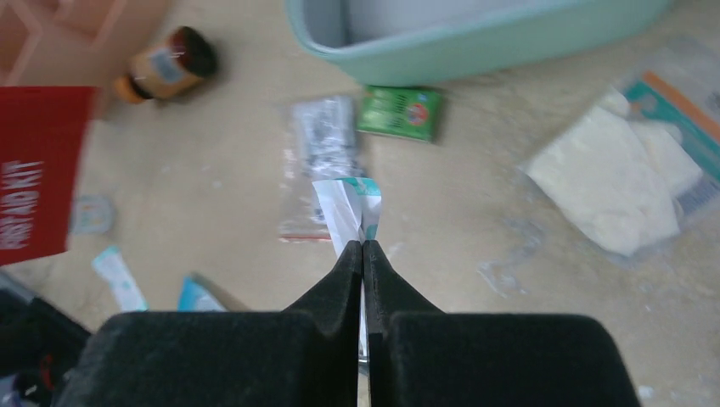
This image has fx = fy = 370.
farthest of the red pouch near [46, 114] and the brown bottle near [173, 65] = the brown bottle
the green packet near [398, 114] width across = 3.5cm
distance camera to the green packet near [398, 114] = 26.8cm
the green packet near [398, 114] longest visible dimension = 5.6cm
